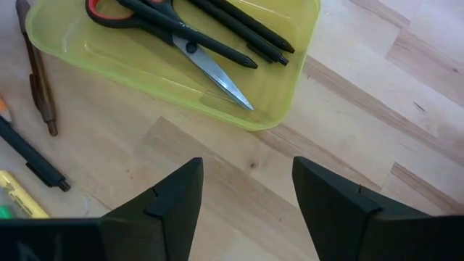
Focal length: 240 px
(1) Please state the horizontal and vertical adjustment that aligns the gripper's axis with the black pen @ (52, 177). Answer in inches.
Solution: Left: 6.3in, down: 1.9in
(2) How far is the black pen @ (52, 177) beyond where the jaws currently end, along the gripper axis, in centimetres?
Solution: About 7.2cm
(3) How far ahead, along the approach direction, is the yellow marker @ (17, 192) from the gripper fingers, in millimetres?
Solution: About 67mm
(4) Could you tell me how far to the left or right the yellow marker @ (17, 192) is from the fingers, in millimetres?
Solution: Left: 188mm
